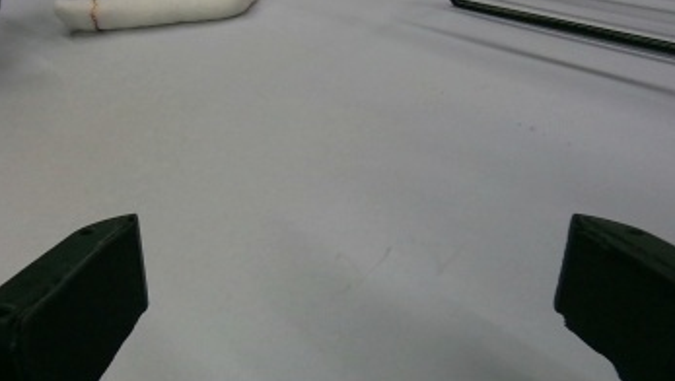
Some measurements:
Point <551, 156> is at a depth of 16.8 cm.
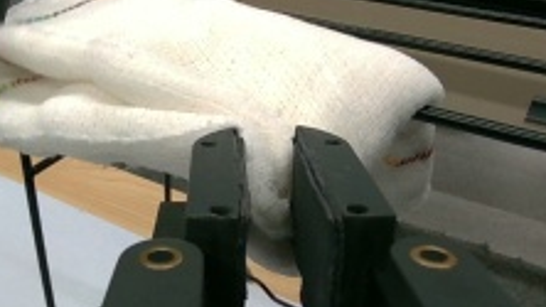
Point <166, 69> is at a depth of 11.8 cm.
